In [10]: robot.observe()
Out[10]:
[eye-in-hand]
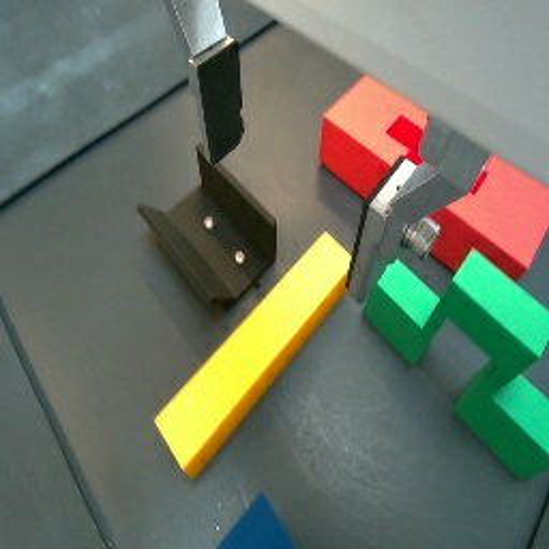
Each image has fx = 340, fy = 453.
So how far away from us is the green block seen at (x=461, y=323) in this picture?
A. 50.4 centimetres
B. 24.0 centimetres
B
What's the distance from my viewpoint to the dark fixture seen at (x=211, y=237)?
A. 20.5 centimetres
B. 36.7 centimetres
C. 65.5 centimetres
B
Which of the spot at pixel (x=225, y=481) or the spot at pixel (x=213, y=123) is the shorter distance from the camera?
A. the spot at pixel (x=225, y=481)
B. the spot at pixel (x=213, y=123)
B
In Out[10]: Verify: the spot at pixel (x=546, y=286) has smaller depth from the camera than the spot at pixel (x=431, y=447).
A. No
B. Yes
A
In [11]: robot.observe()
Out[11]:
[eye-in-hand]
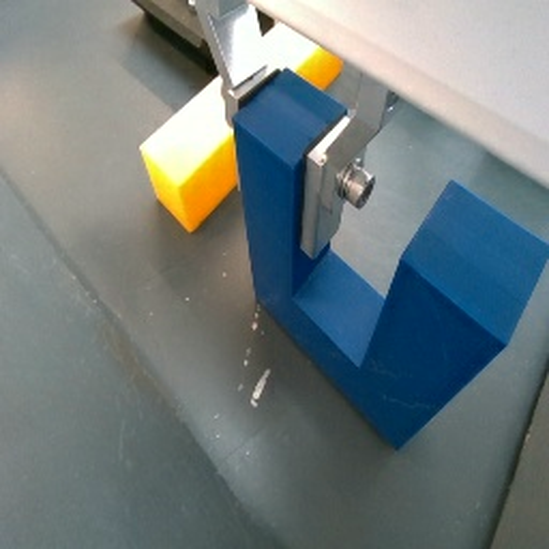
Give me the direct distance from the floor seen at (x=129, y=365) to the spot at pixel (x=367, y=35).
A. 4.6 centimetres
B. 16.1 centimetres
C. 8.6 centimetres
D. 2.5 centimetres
B
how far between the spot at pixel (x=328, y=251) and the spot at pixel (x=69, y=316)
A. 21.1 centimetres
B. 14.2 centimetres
B
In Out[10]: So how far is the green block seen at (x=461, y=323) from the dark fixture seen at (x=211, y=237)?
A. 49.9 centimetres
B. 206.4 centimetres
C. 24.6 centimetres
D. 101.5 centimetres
C
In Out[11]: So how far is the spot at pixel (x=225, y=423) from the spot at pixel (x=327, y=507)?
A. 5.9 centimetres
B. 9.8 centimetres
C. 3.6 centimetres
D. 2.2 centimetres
A
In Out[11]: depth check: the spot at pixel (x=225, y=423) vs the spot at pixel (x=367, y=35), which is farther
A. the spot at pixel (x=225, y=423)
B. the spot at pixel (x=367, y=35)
A
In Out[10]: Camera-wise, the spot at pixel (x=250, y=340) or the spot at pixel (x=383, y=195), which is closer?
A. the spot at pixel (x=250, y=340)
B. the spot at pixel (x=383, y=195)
B
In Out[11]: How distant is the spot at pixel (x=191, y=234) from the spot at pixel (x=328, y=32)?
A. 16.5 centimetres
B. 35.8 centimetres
A
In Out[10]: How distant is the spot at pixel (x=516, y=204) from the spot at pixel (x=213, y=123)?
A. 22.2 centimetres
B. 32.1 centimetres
B
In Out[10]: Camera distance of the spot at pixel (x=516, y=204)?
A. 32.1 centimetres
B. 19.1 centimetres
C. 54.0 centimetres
A
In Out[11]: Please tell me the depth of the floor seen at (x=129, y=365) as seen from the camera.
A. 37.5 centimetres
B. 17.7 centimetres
B
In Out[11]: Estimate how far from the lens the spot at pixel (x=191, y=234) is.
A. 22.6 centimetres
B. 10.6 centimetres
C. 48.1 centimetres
A
